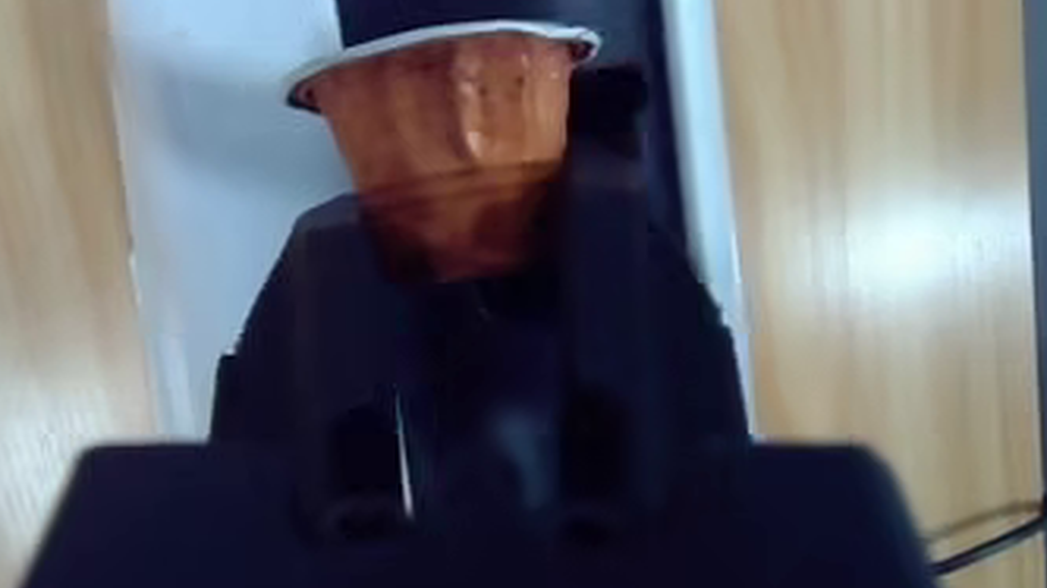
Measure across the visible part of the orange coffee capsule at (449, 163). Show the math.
Real size ≈ 2.8 cm
Endpoints: (441, 34), (457, 279)
Size in the image = sqrt((457 - 441)^2 + (279 - 34)^2) = 246 px
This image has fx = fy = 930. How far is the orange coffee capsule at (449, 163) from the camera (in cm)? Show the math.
Distance from the camera = focal length * real size / size in the image = 930 * 2.8 / 246 = 10.6 cm
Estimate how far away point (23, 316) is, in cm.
30.6
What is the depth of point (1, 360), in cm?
30.5
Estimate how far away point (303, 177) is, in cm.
12.6
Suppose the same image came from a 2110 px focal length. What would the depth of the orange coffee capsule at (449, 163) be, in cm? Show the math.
Distance from the camera = focal length * real size / size in the image = 2110 * 2.8 / 246 = 24.0 cm
